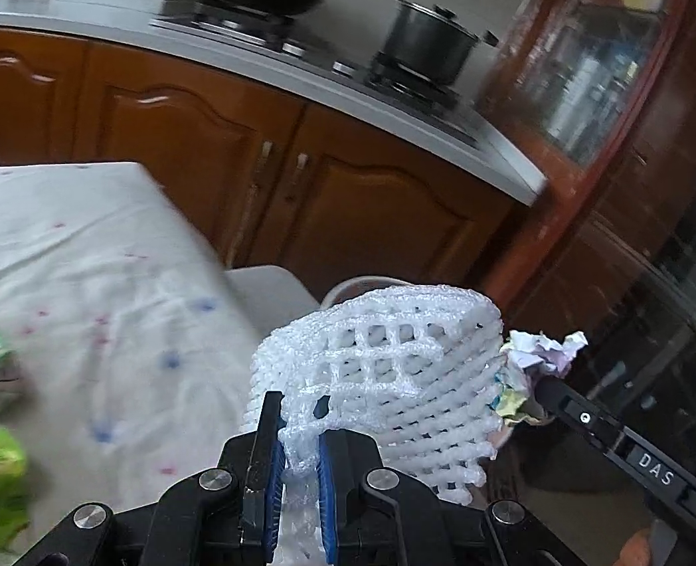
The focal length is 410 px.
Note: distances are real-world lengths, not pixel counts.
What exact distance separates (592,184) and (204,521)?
2.454 ft

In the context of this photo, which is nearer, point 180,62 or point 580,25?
point 180,62

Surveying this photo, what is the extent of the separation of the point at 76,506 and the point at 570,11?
135.0cm

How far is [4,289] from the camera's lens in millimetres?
219

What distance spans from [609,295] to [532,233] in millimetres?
213

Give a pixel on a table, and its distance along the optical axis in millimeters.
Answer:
(63, 234), 281 millimeters

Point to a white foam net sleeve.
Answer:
[382, 373]

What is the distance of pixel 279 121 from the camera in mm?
683

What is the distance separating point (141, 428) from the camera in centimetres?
20.6

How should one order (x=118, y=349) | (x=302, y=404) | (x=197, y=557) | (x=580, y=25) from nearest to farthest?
1. (x=197, y=557)
2. (x=302, y=404)
3. (x=118, y=349)
4. (x=580, y=25)

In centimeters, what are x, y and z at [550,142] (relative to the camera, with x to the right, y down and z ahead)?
(48.0, -32.5, 83.2)

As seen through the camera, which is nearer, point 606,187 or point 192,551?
point 192,551

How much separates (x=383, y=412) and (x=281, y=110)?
2.208 ft

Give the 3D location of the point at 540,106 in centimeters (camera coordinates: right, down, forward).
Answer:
(51.2, -45.5, 91.4)

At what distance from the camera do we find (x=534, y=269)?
71.6cm

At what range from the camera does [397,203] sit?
0.78 m

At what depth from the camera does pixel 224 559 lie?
0.06 meters

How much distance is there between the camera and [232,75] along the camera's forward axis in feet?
2.06

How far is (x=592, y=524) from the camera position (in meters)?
1.12
